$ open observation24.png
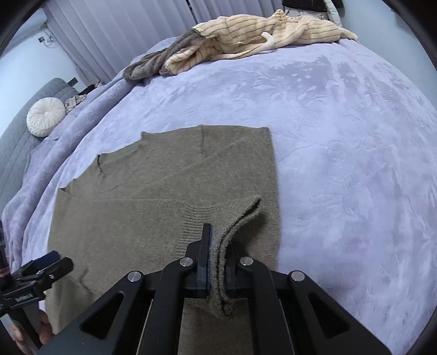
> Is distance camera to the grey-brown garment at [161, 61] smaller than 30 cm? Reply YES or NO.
NO
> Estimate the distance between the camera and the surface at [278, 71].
23.0 cm
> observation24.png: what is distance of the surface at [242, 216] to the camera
12.4 cm
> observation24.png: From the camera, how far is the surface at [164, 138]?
22.5 cm
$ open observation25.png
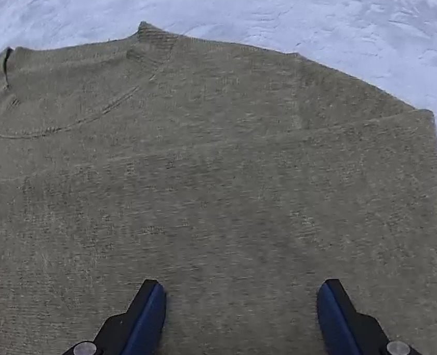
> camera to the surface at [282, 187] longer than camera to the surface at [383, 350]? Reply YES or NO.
YES
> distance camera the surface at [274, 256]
12.2 cm
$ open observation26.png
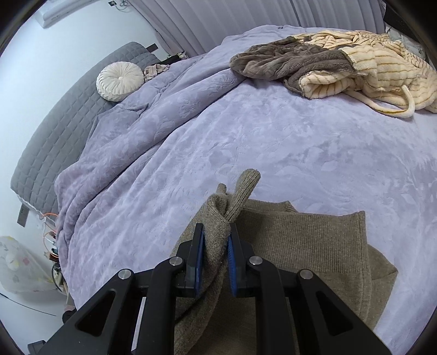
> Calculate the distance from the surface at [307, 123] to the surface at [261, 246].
22.9 cm
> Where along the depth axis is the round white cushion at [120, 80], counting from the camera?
88.6 cm
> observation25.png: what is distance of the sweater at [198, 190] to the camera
14.2 cm
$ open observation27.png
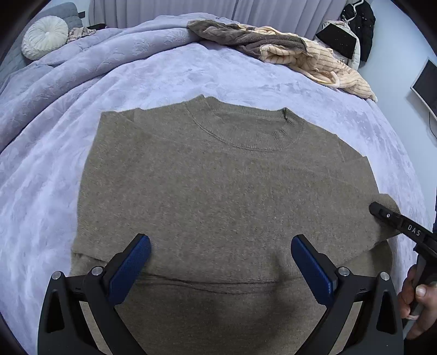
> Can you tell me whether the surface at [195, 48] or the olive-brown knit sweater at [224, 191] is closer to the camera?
the olive-brown knit sweater at [224, 191]
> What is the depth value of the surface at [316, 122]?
26.1 cm
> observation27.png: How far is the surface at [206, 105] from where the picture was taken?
22.1 cm
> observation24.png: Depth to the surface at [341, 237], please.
10.2 cm
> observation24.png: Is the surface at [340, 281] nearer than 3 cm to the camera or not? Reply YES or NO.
NO
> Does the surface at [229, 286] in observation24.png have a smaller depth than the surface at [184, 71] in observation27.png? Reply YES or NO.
YES
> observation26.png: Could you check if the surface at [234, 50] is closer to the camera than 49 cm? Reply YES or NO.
NO
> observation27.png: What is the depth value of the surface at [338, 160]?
22.0 cm
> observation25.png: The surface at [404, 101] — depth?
17.0 cm
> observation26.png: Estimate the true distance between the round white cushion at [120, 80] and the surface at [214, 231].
128.6 cm
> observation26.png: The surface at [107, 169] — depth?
46.6 cm
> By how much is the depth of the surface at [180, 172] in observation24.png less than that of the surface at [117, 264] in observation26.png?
13.3 cm
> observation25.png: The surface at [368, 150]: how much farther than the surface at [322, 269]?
2.5 cm
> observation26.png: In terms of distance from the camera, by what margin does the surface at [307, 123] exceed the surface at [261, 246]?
5.3 cm
